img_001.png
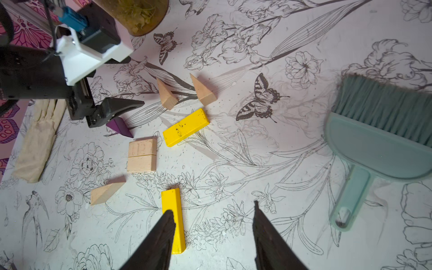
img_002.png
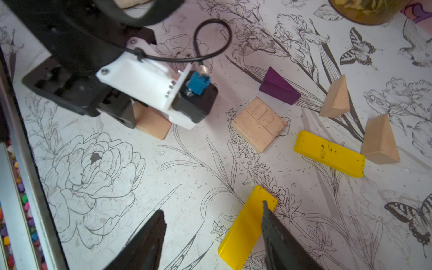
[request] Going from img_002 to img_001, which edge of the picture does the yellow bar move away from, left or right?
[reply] right
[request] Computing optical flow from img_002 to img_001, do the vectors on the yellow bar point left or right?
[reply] left
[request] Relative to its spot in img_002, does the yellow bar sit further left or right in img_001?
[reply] left
